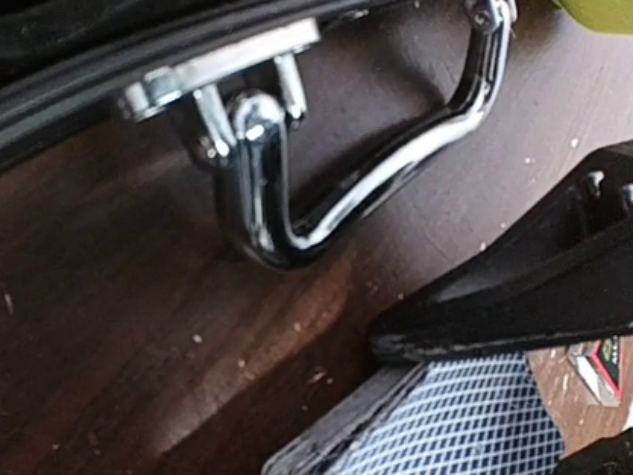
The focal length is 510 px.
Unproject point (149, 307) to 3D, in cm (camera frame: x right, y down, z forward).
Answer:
(-2.8, 1.2, 8.3)

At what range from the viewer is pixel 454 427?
109 mm

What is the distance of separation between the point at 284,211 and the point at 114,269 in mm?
30

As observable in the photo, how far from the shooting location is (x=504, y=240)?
0.113 m

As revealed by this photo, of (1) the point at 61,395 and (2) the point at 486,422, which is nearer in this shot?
(1) the point at 61,395

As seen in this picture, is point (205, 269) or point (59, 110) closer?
point (59, 110)

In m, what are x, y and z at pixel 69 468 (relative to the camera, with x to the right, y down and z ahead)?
(-0.040, 0.037, 0.070)

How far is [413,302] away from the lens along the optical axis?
0.348 ft

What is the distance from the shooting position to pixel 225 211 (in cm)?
7.8

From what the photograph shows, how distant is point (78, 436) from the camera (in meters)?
0.072

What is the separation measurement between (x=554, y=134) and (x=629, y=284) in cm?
15.1

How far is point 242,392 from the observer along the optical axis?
3.68 inches

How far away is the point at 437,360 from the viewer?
101 mm

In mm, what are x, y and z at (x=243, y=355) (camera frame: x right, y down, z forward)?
(-14, 22, 94)

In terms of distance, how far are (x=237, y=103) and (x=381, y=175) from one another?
0.048m

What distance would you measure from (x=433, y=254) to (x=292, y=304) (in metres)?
0.050

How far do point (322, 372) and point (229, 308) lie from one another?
27mm

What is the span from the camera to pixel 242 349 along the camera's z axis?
94mm

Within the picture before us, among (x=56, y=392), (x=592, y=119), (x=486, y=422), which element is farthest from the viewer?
(x=592, y=119)

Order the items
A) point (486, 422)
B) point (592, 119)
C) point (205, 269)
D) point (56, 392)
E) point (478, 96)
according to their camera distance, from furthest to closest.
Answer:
point (592, 119)
point (478, 96)
point (486, 422)
point (205, 269)
point (56, 392)

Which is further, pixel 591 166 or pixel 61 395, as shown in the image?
pixel 591 166

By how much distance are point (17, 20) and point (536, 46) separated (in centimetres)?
21.6

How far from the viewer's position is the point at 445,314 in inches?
3.82
